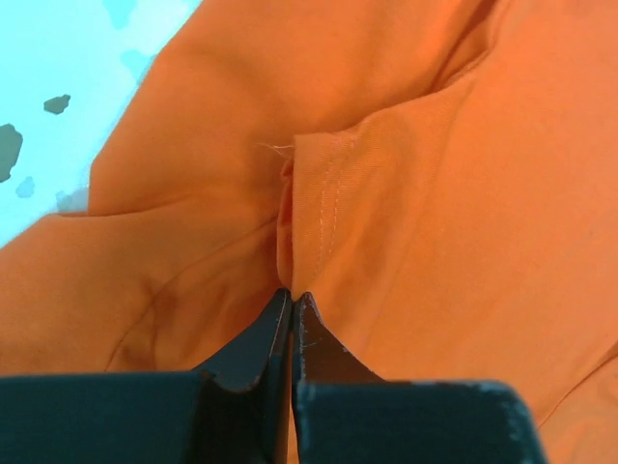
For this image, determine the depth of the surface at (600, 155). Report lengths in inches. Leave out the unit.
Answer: 7.3
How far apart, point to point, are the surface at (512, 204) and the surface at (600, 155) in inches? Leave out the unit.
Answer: 2.1
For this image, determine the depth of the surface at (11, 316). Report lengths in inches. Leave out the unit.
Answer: 4.9
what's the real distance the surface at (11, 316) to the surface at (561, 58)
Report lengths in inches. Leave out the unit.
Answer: 9.3
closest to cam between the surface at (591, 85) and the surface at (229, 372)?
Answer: surface at (229, 372)
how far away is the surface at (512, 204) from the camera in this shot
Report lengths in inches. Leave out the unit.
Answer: 7.1
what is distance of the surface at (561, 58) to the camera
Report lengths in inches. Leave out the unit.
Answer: 6.4
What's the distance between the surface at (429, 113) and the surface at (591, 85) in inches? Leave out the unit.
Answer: 3.4
